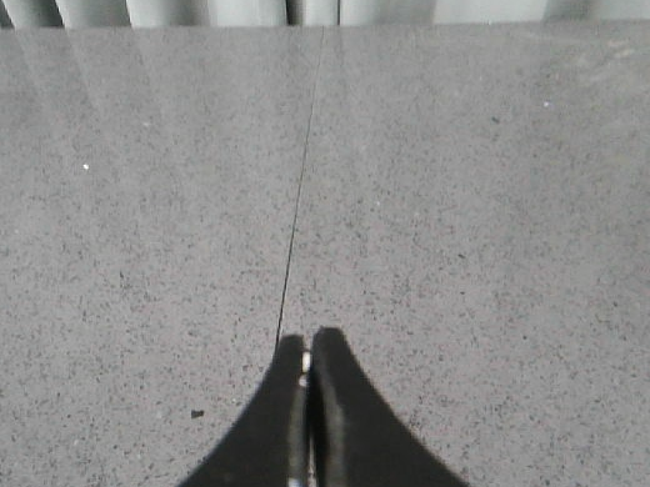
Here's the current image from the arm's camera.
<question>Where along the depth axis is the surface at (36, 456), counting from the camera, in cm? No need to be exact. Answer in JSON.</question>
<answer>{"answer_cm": 35}</answer>
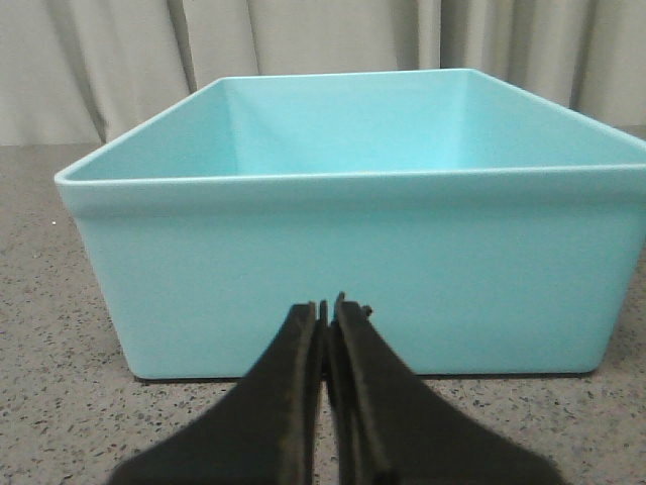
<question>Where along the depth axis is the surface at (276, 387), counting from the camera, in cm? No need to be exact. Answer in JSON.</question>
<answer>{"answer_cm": 8}</answer>
